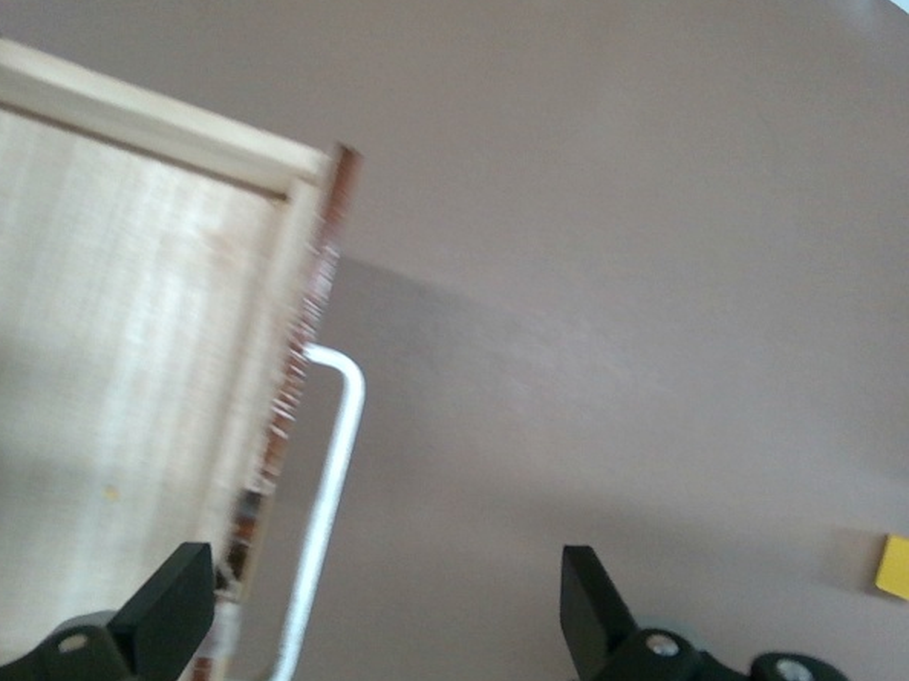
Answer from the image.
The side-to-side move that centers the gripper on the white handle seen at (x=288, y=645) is 0.053 m left.
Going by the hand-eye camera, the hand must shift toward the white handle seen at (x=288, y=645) down.
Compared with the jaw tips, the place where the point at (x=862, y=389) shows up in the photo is higher.
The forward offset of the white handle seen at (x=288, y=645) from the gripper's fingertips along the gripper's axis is 0.102 m.
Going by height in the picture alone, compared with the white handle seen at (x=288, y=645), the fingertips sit higher.
